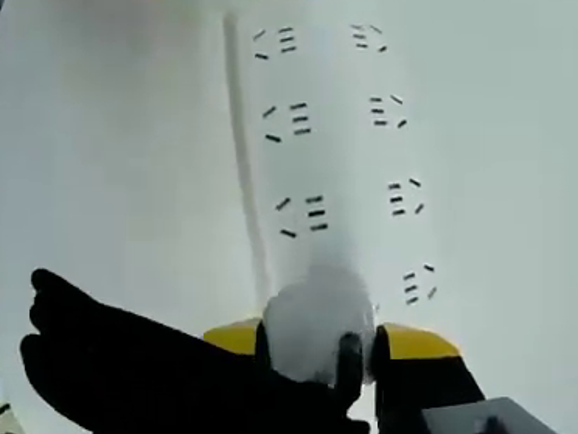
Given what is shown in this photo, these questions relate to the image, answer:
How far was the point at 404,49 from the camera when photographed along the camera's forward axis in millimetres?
190

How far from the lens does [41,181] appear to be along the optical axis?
166 mm

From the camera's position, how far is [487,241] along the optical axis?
0.190 meters

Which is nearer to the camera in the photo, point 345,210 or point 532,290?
point 345,210

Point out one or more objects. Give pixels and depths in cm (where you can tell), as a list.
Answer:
- white power strip (334,164): 15.8 cm
- bare desk (561,123): 19.9 cm
- white charger (317,311)

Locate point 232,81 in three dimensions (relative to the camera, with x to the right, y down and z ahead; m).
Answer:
(-0.035, -0.080, 0.184)

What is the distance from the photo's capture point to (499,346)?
7.46 inches

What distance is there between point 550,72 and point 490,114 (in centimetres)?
10.3

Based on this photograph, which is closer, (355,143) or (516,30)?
(355,143)

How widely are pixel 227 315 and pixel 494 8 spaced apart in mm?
312

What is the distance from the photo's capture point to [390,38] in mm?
187

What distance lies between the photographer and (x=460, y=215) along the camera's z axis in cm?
18.9

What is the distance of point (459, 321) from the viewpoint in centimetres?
18.7

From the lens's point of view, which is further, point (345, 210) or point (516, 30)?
point (516, 30)

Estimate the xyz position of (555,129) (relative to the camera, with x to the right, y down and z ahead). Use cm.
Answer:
(21.7, -6.7, 19.8)

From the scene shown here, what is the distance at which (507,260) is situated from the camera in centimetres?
19.1

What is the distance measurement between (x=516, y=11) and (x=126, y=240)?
1.171ft

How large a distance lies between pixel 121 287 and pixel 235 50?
15.8cm
